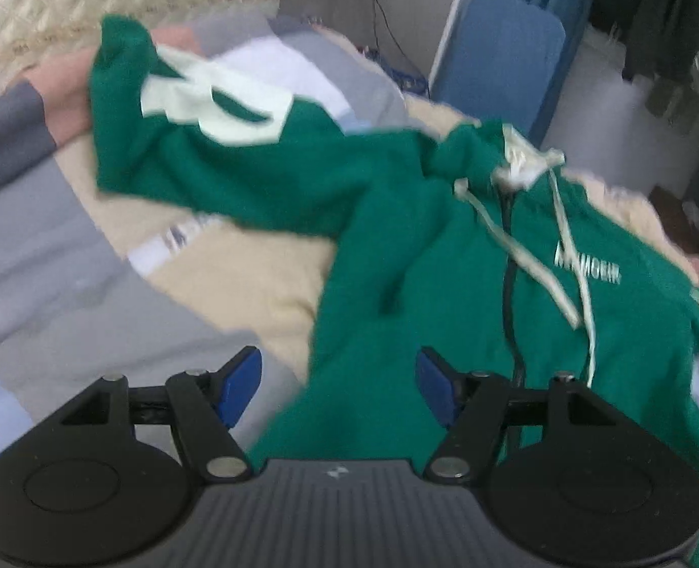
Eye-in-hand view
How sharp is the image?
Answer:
The image is somewhat soft and blurry, so fine details such as small lettering are hard to make out.
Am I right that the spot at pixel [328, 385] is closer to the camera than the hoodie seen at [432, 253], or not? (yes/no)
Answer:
Yes
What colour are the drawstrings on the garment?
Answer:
White or cream
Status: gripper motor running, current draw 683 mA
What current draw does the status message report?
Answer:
The status message reports a current draw of 683 mA.
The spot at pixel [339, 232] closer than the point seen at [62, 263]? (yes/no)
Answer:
No
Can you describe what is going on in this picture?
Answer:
A piece of clothing with a front zip and drawstrings is spread out on patterned fabric, with one sleeve stretched out to the side. Black gripper parts with blue tips reach in from the bottom edge. A blue panel and a patch of grey floor can be seen behind the fabric.
